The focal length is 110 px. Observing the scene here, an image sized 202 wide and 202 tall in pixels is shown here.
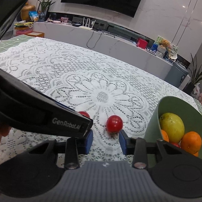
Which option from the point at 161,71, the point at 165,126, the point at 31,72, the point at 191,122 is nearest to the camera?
the point at 165,126

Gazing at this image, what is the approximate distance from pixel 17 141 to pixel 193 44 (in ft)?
7.417

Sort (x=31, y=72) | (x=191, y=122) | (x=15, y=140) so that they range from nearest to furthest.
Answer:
1. (x=15, y=140)
2. (x=191, y=122)
3. (x=31, y=72)

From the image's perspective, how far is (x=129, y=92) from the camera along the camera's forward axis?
0.326 meters

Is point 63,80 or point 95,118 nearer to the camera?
point 95,118

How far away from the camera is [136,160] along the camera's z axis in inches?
2.46

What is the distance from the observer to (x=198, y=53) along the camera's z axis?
1.348 metres

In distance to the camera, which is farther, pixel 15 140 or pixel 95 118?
pixel 95 118

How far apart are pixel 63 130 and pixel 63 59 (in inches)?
13.73

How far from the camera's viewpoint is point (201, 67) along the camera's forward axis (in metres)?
1.392

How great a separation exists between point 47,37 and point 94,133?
6.709 ft

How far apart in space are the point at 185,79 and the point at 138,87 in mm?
1651

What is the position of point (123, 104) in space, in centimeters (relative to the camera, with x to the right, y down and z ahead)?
(5.4, 0.9, 27.6)

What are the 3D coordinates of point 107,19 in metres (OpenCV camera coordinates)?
(0.092, -1.277, 1.489)

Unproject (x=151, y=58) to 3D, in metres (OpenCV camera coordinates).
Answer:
(0.707, -0.611, 1.478)

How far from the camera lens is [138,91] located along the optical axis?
1.125 ft

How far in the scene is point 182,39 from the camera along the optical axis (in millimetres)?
1336

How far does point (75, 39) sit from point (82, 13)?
0.516 metres

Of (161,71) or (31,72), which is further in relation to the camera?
(161,71)

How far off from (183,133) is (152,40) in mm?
1829

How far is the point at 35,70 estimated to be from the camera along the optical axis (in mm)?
278

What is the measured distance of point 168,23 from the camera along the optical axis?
49.80 inches

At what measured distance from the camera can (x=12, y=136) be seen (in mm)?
143
